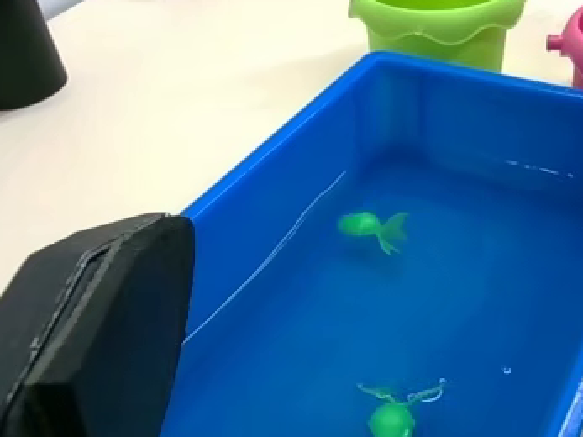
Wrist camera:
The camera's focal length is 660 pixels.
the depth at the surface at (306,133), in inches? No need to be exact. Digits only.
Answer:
14
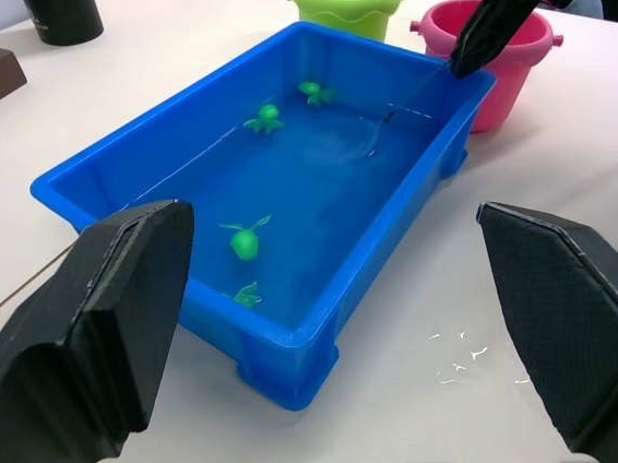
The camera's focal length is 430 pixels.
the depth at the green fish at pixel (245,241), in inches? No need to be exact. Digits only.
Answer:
10
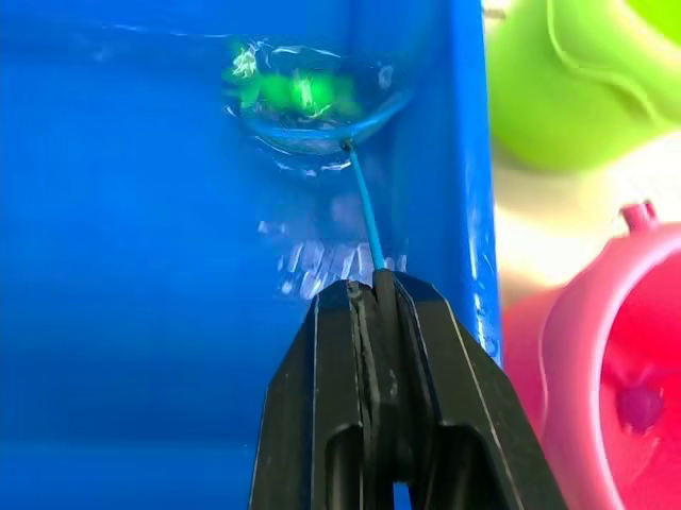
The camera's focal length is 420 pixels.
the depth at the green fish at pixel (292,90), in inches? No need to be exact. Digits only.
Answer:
7
